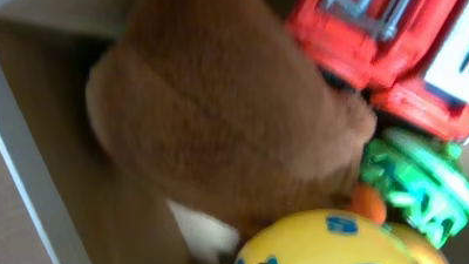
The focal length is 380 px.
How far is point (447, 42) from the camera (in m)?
0.12
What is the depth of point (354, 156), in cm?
13.3
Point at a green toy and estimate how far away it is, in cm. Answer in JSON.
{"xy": [408, 168], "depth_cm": 14.4}
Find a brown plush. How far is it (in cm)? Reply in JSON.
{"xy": [221, 117], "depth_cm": 10.9}
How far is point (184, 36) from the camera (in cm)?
10.9
